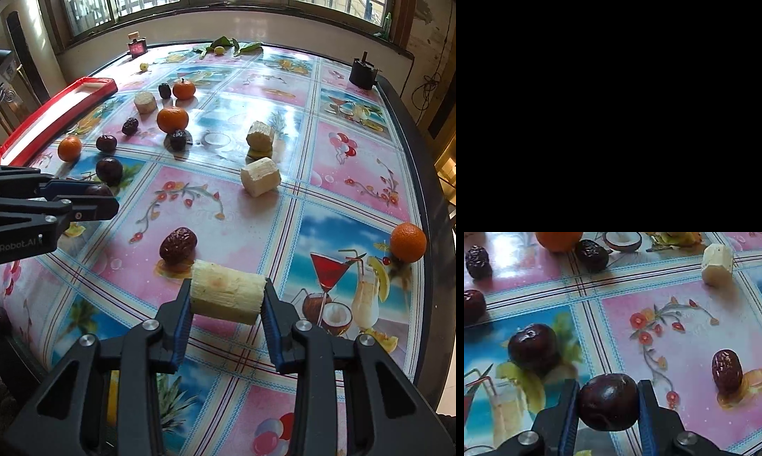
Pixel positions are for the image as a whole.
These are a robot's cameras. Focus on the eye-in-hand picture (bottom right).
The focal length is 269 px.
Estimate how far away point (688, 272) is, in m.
0.208
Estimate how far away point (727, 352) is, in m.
0.160
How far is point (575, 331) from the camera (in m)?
0.172
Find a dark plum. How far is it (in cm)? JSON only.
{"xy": [608, 402], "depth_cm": 10.4}
